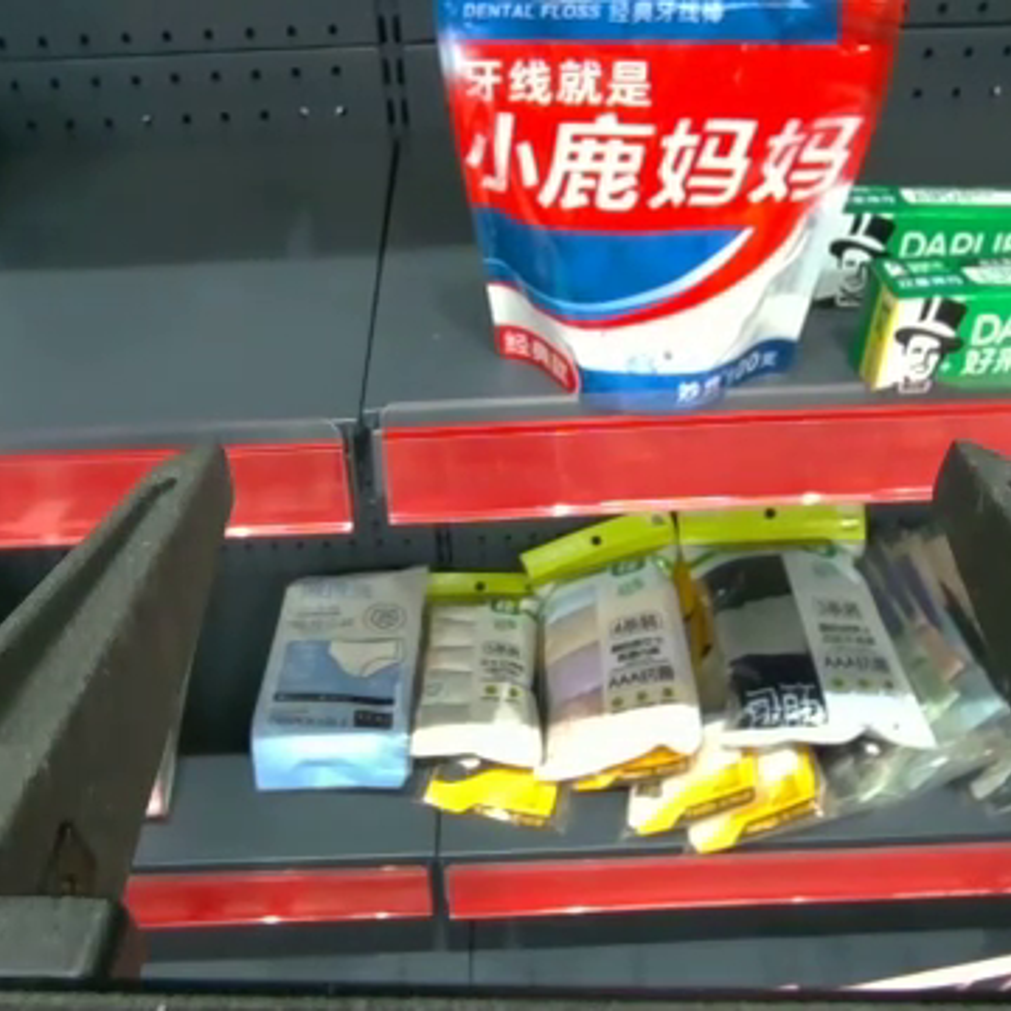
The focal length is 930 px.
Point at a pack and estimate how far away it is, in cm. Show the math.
Position in the image: (664, 122)
Opposite edges: (470, 205), (841, 205)
Apparent size = 841 − 470 = 371 px
Actual size ≈ 13.2 cm
Distance = focal length × actual size ÷ apparent size = 930 × 13.2 ÷ 371 = 33.1 cm
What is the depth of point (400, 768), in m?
0.701
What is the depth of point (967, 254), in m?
0.383
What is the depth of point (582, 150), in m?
0.308
